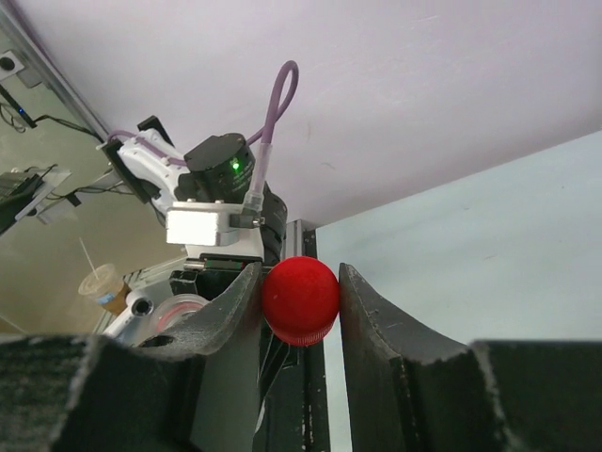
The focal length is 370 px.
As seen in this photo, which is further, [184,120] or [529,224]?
[184,120]

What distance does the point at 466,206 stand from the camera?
0.750 metres

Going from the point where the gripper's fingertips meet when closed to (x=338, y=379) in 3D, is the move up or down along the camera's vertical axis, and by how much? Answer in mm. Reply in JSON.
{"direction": "down", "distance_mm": 221}

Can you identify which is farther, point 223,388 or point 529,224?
point 529,224

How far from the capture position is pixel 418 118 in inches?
31.34

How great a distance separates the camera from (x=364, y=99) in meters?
0.770

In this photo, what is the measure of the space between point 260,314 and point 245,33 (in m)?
0.692

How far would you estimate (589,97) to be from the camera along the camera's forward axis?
30.46 inches

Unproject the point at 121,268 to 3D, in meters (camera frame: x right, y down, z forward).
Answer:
(-0.522, 0.115, 1.041)

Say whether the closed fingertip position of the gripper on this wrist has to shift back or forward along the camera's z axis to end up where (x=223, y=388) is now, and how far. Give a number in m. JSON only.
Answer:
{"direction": "back", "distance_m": 0.077}

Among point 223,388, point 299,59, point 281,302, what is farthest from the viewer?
point 299,59

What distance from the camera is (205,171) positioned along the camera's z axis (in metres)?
0.306

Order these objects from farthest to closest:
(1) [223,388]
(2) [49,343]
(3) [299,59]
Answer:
1. (3) [299,59]
2. (1) [223,388]
3. (2) [49,343]

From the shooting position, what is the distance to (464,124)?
807 millimetres

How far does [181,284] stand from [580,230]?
0.639 metres

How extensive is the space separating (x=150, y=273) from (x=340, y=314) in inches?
40.23

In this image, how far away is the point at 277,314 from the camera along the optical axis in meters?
0.130

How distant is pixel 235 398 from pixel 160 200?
21.41 inches

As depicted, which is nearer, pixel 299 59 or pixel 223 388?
pixel 223 388

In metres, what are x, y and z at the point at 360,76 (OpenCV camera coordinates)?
(0.112, -0.307, 0.742)

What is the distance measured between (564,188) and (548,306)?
0.906ft

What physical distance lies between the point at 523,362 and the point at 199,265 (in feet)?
0.901

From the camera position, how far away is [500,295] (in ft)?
1.880

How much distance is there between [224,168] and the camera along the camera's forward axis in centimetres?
30.6

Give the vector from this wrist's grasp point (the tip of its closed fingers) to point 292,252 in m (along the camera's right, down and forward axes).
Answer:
(-0.029, 0.040, 0.709)

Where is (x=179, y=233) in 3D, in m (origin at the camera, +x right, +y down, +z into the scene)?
(-0.083, 0.003, 0.242)

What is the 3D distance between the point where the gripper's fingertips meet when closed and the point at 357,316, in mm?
56
